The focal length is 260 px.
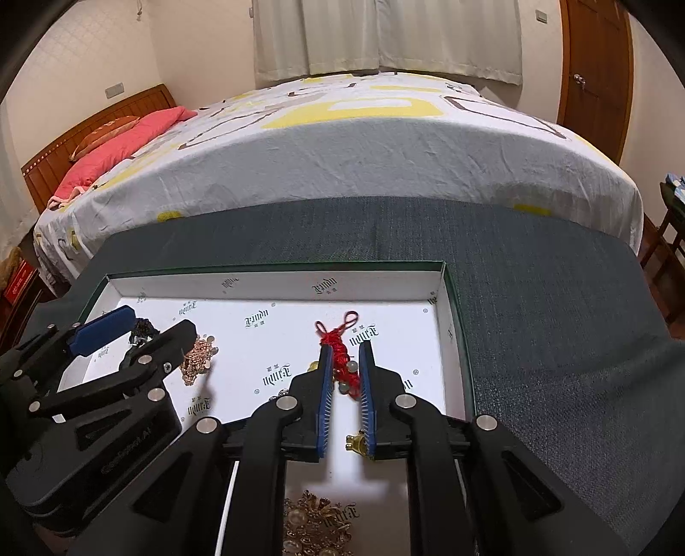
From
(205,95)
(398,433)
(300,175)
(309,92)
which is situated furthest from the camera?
(205,95)

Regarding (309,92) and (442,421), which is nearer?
(442,421)

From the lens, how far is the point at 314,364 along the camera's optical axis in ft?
0.48

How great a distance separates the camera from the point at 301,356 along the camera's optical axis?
15.7 centimetres

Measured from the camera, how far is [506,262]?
0.669ft

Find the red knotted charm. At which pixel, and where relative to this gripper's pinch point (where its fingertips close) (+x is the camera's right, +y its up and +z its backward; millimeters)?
(338,342), offset (-6, 3, -27)

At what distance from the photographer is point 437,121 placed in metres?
0.25

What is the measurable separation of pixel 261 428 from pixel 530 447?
0.14 meters

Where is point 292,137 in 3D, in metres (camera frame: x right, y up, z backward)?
(-0.068, 0.189, -0.289)

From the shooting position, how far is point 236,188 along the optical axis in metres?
0.34

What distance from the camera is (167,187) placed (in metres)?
0.35

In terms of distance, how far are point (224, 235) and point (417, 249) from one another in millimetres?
222

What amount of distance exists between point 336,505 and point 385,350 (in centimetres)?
9.5

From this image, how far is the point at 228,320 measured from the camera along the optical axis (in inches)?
7.13

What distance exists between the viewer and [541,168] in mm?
241

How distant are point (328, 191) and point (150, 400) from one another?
0.985 ft

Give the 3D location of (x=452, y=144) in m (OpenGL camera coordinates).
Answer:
(0.124, 0.167, -0.257)

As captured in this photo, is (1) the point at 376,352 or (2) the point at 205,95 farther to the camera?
(2) the point at 205,95
